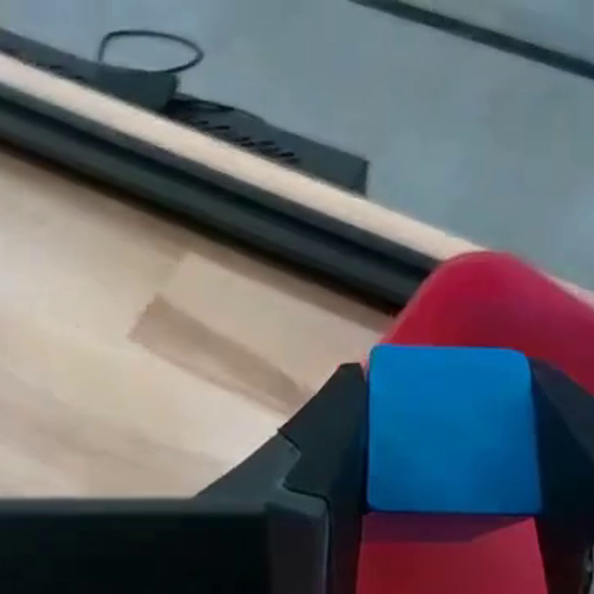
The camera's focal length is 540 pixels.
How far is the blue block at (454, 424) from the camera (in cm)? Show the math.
Actual size ≈ 2.8 cm
Endpoints: (453, 514), (456, 349)
Apparent size = √((456 − 453)² + (514 − 349)²) = 165 px
Distance = focal length × actual size ÷ apparent size = 540 × 2.8 ÷ 165 = 9.2 cm
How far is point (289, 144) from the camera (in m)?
0.593
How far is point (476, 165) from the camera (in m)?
1.397
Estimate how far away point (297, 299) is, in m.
0.205
